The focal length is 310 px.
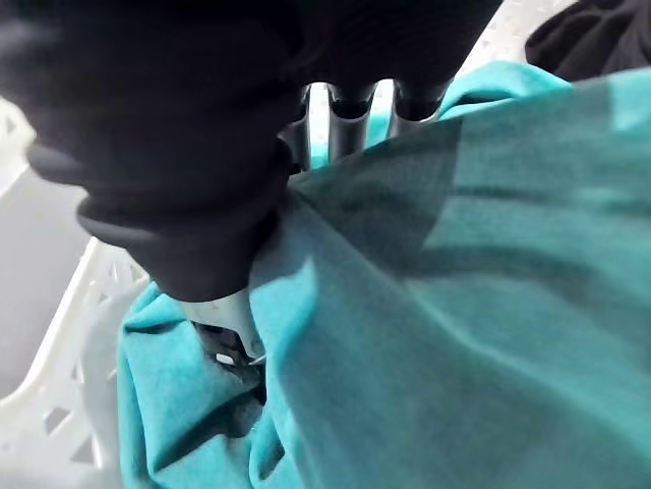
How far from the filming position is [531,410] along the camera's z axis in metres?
0.080

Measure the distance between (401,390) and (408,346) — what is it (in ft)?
0.036

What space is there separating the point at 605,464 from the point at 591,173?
3.54 inches

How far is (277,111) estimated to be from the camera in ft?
0.179

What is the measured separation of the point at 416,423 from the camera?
0.244 ft

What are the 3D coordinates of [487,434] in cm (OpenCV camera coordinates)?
(4.2, 4.4, 7.6)

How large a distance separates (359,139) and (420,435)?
83mm

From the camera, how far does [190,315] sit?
0.075m

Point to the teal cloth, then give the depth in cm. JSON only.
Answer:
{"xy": [489, 306], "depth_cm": 9.4}

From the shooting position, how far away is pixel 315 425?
73 millimetres

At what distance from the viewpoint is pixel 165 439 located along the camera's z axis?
0.096 meters

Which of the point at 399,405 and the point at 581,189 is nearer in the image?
the point at 399,405

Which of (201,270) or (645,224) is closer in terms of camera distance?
(201,270)

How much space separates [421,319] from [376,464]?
37 mm

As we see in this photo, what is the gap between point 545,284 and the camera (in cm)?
10.1

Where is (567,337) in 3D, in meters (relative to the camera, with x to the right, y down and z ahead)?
(0.076, 0.024, 0.093)

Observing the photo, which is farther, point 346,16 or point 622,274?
point 622,274

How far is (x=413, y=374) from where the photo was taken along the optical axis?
78mm
